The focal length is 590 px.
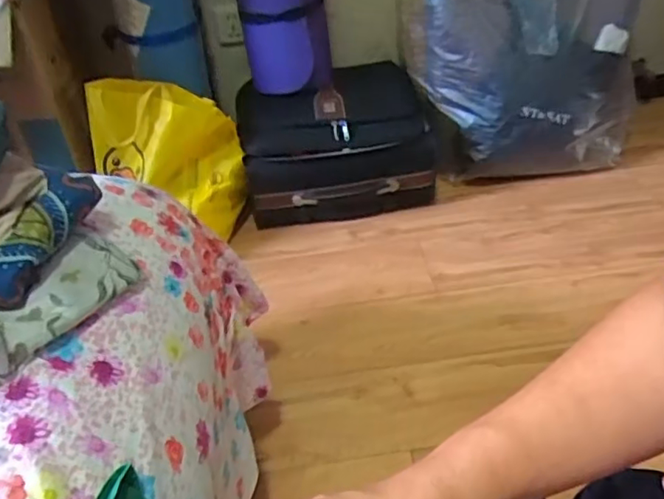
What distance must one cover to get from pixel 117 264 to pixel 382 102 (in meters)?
0.964

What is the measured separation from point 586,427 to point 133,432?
346 mm

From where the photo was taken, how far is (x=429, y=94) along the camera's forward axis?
1.485m

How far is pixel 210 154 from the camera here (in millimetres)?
1298

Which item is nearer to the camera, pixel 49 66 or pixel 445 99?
pixel 49 66

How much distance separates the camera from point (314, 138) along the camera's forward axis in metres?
1.298

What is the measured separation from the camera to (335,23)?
1493mm

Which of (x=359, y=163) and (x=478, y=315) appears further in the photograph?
(x=359, y=163)

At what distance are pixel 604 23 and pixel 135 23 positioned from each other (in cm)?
102.8

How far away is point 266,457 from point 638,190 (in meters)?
1.098

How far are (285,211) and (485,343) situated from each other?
56.2 cm

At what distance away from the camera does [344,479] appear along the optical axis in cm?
91.7

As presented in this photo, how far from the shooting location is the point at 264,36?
4.340 ft

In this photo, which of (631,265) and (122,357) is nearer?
(122,357)

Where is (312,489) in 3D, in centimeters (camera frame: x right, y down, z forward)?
(-3.0, 37.2, 91.8)

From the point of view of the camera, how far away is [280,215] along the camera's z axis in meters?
1.420

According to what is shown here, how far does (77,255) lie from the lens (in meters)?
0.562

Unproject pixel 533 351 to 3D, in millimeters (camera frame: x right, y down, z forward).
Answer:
(369, 187, 1087)

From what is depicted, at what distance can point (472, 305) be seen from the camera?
1181 mm

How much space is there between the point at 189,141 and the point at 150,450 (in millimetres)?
874

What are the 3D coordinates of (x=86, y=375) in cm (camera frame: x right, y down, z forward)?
(-20.3, 10.4, 49.1)

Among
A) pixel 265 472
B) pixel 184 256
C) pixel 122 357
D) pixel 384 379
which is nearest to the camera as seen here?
pixel 122 357

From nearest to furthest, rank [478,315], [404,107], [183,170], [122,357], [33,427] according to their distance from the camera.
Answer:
1. [33,427]
2. [122,357]
3. [478,315]
4. [183,170]
5. [404,107]
